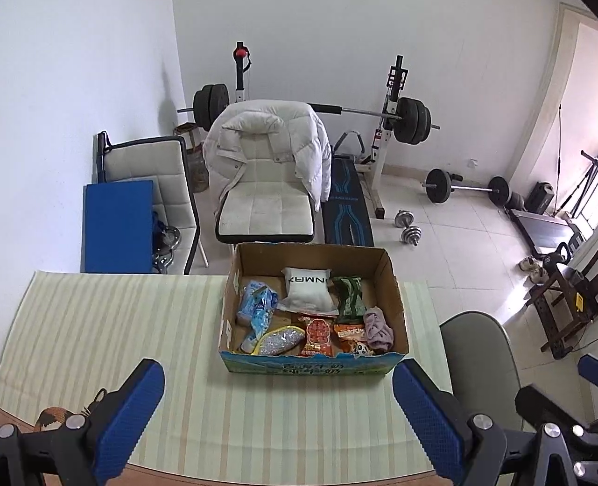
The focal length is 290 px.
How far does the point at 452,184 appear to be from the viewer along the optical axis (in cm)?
238.5

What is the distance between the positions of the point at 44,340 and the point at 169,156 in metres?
0.80

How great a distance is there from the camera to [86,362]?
483 mm

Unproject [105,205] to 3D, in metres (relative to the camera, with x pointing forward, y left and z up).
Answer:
(0.938, 0.751, 0.170)

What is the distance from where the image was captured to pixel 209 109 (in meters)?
1.52

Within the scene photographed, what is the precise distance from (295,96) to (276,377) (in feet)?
6.38

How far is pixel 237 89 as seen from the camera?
62.24 inches

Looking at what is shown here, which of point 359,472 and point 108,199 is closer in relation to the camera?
point 359,472

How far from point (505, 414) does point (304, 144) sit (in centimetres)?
127.0

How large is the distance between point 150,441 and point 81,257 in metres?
0.83

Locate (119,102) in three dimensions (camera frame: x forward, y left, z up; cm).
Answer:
(105.5, 82.3, 70.7)

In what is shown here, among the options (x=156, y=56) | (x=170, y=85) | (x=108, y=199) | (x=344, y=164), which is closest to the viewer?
(x=108, y=199)

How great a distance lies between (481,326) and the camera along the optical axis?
52.6cm

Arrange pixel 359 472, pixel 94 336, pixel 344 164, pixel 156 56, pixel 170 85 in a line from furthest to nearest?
1. pixel 344 164
2. pixel 170 85
3. pixel 156 56
4. pixel 94 336
5. pixel 359 472

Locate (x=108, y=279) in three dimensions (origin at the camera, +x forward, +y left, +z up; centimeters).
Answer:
(64.6, 51.0, -8.5)

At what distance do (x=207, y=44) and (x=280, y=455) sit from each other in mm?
2217

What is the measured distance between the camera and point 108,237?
0.94 metres

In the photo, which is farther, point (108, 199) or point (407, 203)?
point (407, 203)

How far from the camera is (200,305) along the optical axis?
621 mm

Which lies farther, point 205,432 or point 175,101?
point 175,101

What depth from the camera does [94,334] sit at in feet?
1.75

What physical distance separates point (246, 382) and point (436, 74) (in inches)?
90.44

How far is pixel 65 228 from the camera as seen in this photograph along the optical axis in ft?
2.59
